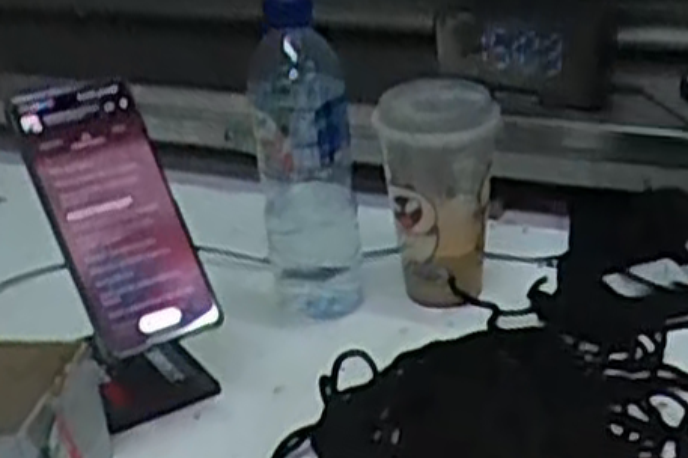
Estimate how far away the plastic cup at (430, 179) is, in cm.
78.7
